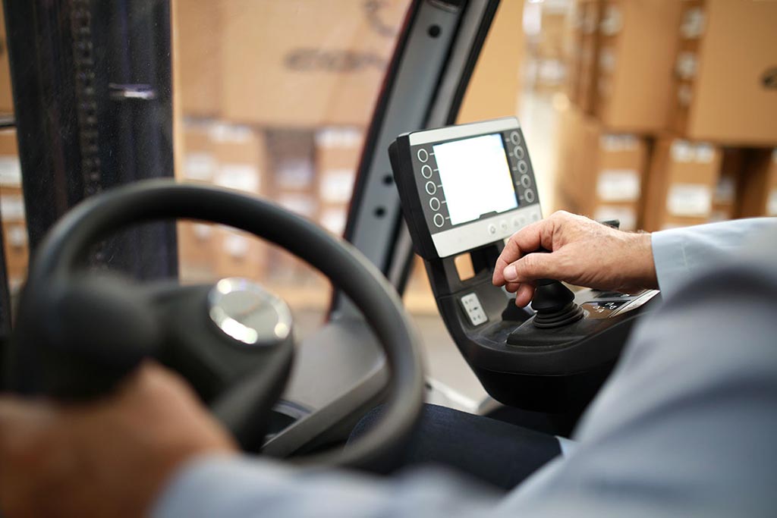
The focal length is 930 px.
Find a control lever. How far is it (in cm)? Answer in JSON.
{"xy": [554, 303], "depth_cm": 107.1}
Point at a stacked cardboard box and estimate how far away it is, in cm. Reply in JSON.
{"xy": [230, 172], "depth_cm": 219.6}
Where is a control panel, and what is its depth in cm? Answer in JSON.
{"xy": [482, 313], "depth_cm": 116.3}
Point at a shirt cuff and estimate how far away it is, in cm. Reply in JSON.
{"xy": [670, 259], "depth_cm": 99.9}
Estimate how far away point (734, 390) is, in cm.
65.4
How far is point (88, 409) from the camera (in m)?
0.641
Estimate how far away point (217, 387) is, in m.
0.759
